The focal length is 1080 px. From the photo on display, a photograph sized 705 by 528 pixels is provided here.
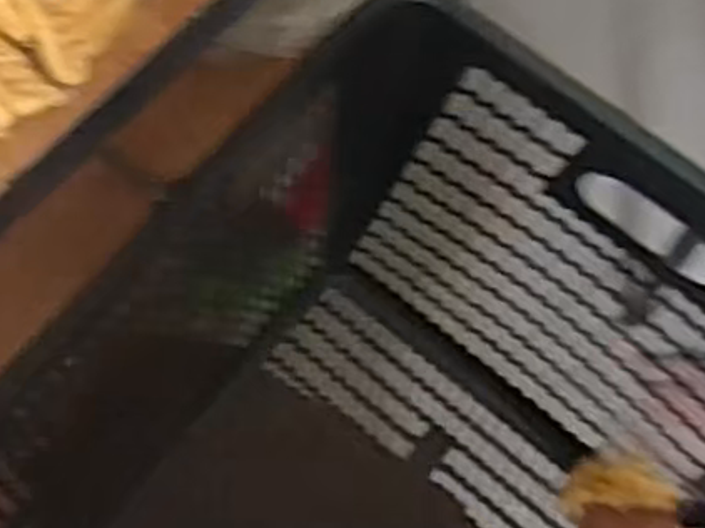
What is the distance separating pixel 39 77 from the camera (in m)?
0.498

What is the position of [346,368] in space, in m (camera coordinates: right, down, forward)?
(-0.007, 0.081, 0.868)

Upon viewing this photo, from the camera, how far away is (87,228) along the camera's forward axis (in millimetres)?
843

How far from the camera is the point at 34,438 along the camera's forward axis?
813mm

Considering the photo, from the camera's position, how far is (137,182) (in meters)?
0.838

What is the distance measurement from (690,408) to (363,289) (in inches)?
9.84

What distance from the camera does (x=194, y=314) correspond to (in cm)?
84.6

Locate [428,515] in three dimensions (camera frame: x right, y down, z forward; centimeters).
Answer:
(5.4, 18.7, 84.7)

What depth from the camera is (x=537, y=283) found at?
0.770 meters

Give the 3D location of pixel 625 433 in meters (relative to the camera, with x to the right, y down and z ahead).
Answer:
(0.188, 0.118, 0.819)

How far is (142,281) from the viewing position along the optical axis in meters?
0.838

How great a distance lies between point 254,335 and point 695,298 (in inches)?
12.78

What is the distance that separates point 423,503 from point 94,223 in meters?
0.331

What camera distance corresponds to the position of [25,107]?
1.602 feet

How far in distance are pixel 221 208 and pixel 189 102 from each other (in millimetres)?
86

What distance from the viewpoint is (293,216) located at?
86.1cm
